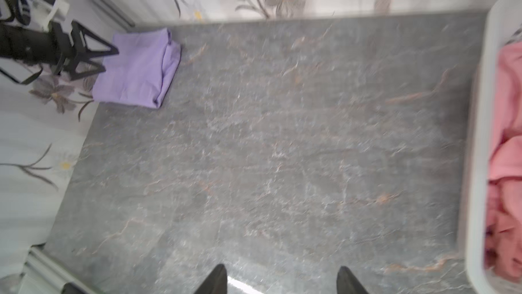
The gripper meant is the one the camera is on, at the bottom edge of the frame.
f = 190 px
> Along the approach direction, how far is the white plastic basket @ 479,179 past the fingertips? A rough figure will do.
5 inches
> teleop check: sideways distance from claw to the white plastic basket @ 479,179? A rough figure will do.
right 8 inches
